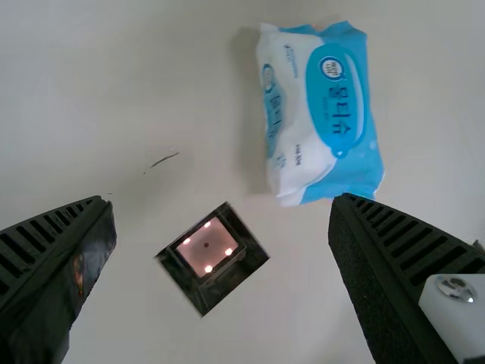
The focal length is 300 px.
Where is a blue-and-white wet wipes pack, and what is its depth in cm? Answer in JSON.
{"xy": [322, 151], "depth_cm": 19.6}
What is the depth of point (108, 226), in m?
0.11
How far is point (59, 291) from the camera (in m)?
0.08
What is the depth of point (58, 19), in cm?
21.9
